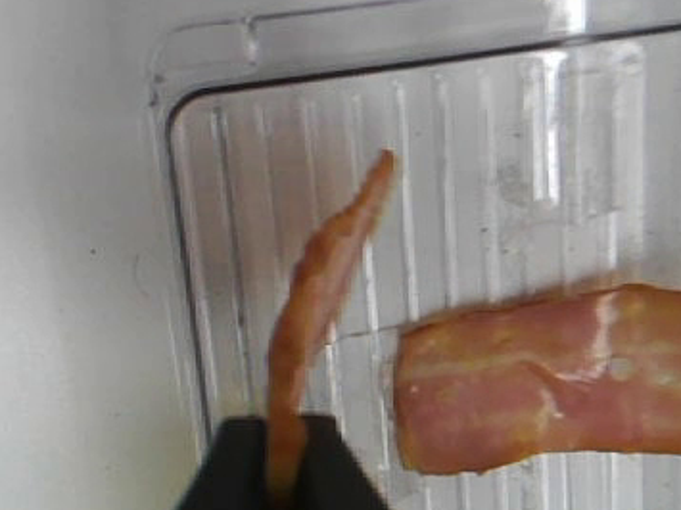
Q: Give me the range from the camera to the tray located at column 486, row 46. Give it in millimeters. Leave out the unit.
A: 238
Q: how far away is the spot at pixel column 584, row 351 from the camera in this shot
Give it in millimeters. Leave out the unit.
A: 257
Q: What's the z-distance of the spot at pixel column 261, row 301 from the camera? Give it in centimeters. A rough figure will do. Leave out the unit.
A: 24
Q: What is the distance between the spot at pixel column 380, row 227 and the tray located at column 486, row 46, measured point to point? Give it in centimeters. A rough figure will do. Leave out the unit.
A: 5
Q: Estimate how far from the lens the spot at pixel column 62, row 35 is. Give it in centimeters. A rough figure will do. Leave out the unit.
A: 21
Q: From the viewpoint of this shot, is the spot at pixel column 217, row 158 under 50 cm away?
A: Yes.
